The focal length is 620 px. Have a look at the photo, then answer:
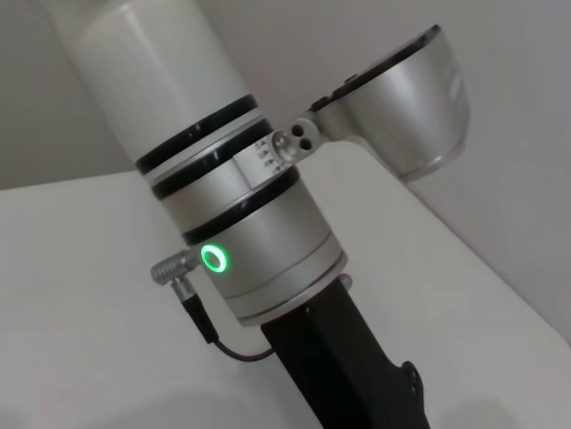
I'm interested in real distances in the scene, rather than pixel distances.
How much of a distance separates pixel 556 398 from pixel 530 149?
0.196 m

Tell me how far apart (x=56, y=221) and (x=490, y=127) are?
15.96 inches

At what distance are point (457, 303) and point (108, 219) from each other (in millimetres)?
336

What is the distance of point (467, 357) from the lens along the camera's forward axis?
491 millimetres

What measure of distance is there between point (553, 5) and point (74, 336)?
430mm

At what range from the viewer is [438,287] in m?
0.557

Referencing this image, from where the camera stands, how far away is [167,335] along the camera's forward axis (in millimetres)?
493

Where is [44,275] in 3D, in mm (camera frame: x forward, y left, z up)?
(536, 203, -52)

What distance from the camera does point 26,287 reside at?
1.716 ft

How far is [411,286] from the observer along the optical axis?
0.555 m

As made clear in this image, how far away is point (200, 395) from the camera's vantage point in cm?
44.8

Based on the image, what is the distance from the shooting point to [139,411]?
1.418 feet

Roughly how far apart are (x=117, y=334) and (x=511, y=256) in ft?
1.127

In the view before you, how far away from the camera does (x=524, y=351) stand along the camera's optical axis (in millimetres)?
503

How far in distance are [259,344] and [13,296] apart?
203mm

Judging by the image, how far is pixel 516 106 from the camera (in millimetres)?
501

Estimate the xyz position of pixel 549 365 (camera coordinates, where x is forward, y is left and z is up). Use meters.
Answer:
(0.493, -0.212, -0.122)

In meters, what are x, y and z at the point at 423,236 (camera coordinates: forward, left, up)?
(0.620, -0.139, -0.022)
